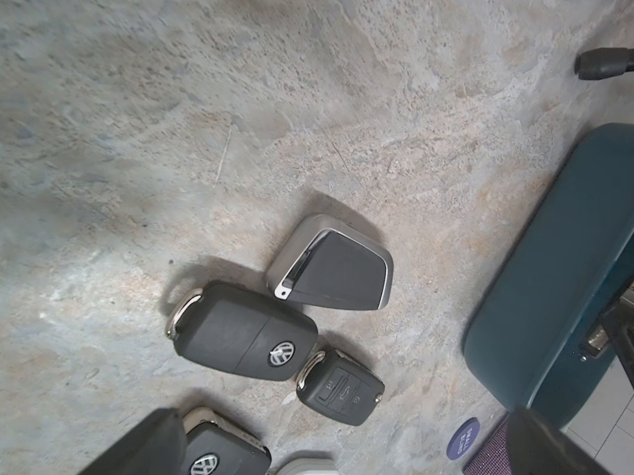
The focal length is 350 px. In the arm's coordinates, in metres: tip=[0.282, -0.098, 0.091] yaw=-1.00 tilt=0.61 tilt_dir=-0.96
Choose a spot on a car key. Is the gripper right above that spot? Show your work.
Car key: at (341, 388)
Where the gripper would land: (251, 288)
Error right in the picture ≈ 0.041 m
Error up in the picture ≈ -0.077 m
Picture right, in the arm's axes = (cos(yaw), sin(yaw)) = (cos(-1.00), sin(-1.00)) = (0.540, -0.841)
Picture up, in the arm's axes = (-sin(yaw), cos(yaw)) = (0.841, 0.540)
Move = error right × picture right + error up × picture up = 0.041 × (0.540, -0.841) + (-0.077) × (0.841, 0.540) = (-0.043, -0.076) m
New position = tip + move = (0.282, -0.098) + (-0.043, -0.076) = (0.239, -0.174) m
Distance to move = √((-0.043)² + (-0.076)²) = 0.087 m
Lined up (within 0.02 m)? 0.087 ≥ 0.02, so no
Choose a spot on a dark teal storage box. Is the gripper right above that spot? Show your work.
Dark teal storage box: at (620, 210)
Where the gripper would land: (251, 288)
Error right in the picture ≈ 0.230 m
Error up in the picture ≈ -0.007 m, ignoring height (the point only appears above the landing spot because of the viewpoint)
Picture right, in the arm's axes = (cos(yaw), sin(yaw)) = (cos(-1.00), sin(-1.00)) = (0.540, -0.841)
Picture up, in the arm's axes = (-sin(yaw), cos(yaw)) = (0.841, 0.540)
Move = error right × picture right + error up × picture up = 0.230 × (0.540, -0.841) + (-0.007) × (0.841, 0.540) = (0.118, -0.197) m
New position = tip + move = (0.282, -0.098) + (0.118, -0.197) = (0.400, -0.295) m
Distance to move = √(0.118² + (-0.197)²) = 0.230 m
Lined up (within 0.02 m)? 0.230 ≥ 0.02, so no
